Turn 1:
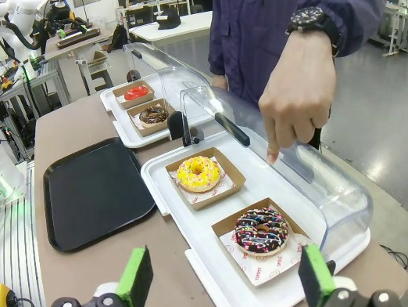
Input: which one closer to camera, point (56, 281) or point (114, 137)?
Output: Point (56, 281).
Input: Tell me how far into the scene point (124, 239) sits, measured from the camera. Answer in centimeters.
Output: 52.3 cm.
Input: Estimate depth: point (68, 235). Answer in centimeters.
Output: 54.6 cm.
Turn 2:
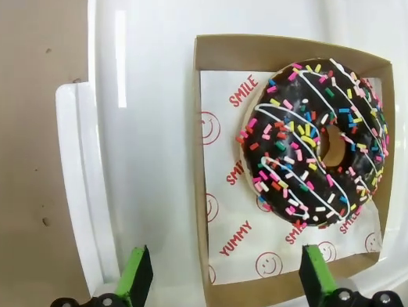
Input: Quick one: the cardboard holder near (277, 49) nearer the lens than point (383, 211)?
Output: Yes.
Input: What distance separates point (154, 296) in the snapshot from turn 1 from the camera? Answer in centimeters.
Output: 43.4 cm.
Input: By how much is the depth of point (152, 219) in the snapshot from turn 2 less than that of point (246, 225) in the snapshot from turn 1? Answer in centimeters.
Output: 30.2 cm.
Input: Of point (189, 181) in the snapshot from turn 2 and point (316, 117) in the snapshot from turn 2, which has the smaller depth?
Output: Point (316, 117) in the snapshot from turn 2.
